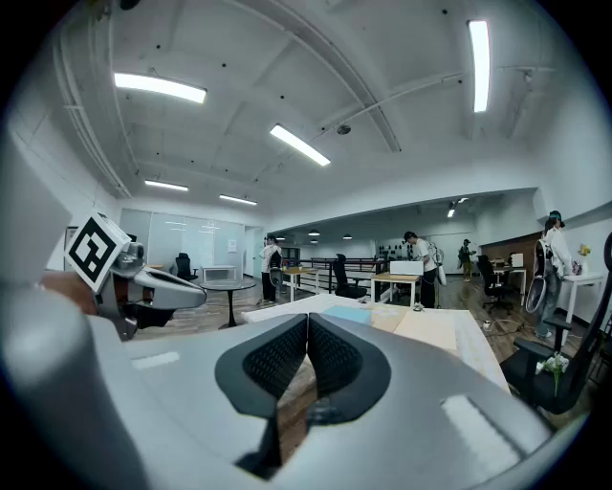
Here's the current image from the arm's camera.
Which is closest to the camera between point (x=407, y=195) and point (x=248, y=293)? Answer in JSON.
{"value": "point (x=407, y=195)"}
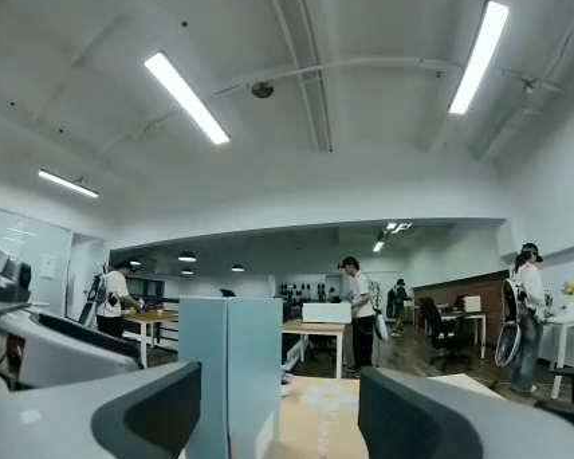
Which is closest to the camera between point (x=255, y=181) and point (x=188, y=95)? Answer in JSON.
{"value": "point (x=188, y=95)"}
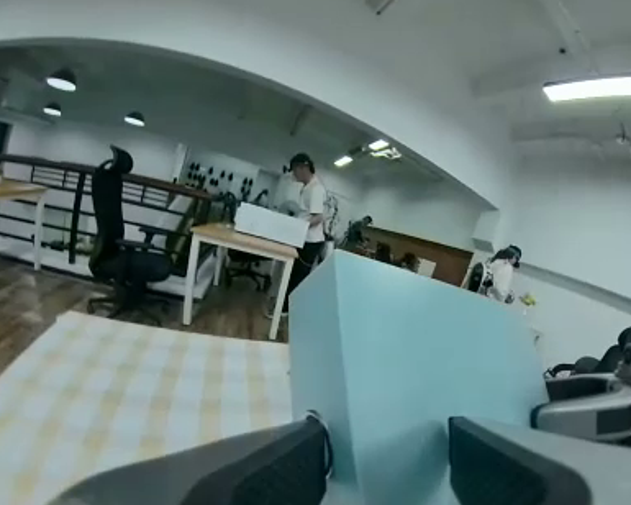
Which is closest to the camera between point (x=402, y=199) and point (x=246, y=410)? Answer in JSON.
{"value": "point (x=246, y=410)"}
